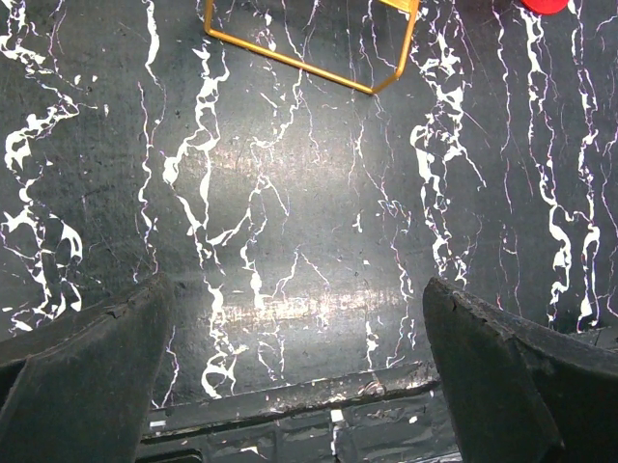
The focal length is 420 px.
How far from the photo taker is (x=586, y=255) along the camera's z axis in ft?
1.42

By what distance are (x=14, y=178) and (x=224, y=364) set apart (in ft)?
0.68

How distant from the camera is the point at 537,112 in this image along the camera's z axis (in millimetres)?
414

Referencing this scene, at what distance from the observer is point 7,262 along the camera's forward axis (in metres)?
0.29

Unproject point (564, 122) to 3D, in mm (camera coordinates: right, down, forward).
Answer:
(259, -110, 424)

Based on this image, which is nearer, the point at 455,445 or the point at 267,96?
the point at 267,96

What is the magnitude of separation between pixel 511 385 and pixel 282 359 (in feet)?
0.92

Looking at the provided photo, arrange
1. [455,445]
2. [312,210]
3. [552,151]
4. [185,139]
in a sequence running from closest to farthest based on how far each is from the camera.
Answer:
[185,139] < [312,210] < [455,445] < [552,151]

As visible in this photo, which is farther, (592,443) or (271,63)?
(271,63)

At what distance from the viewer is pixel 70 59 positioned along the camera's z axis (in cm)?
30.2

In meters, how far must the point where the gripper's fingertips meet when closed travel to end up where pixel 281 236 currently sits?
0.20

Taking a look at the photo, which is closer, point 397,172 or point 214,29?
point 214,29

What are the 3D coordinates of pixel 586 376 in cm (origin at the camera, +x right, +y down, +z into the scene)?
(4.3, 2.3, 6.5)

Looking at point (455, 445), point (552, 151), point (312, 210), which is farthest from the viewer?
point (552, 151)

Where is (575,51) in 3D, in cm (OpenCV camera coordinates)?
(27.2, -18.4, 42.7)

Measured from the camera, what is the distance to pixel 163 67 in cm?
31.9

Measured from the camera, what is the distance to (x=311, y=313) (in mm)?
354

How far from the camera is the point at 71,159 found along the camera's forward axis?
0.994 ft

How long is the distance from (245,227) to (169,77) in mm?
130

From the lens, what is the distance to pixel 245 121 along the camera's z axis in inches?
13.27

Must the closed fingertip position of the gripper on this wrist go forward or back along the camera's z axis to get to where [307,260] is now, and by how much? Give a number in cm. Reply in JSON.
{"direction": "forward", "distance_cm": 20.3}

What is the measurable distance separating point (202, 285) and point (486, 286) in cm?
26.4

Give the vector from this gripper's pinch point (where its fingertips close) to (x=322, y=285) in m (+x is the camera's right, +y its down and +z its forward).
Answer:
(0.015, 0.027, 0.207)

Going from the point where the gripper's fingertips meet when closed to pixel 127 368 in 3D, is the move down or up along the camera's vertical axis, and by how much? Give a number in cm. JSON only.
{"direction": "down", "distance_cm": 1.8}

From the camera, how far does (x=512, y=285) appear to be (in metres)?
0.41

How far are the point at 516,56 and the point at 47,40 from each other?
407 mm

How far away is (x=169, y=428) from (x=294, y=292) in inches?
5.80
